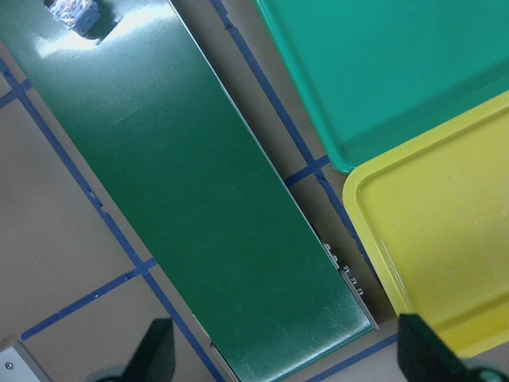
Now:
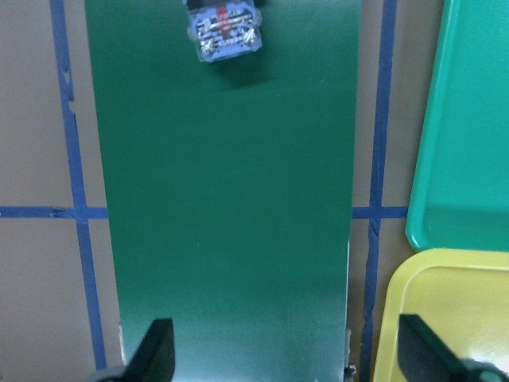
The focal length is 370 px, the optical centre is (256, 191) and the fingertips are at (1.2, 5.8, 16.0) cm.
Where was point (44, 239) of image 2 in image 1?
[130, 297]
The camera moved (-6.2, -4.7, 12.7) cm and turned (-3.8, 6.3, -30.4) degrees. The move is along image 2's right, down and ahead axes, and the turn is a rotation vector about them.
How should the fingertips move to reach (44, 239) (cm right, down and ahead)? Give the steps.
Same point in image 1: (130, 297)
Lens distortion: small
Corrected for the turn = (130, 297) rotated by (3.8, -6.3, 30.4) degrees = (54, 185)
Disparity in y = 185 - 239 = -54 px
Pixels from centre = 185 - 191 = -6 px
Depth = (focal length × move down - pixels from centre × move ahead) / disparity = (370 × (-4.7) - (-6) × 12.7) / (-54) = (-1739 - (-76.2)) / (-54) = -1662.8 / (-54) = 30.8 cm
Right of the camera = (x - centre x) × depth / focal length = (44 - 256) × 30.8 / 370 = -17.6 cm
Down from the camera = (y - centre y) × depth / focal length = (239 - 191) × 30.8 / 370 = 4.0 cm
Offset = (right, down, depth) - fingertips = (-17.6, 4.0, 30.8) - (1.2, 5.8, 16.0) = (-18.8, -1.8, 14.8) cm
Between the fingers? no
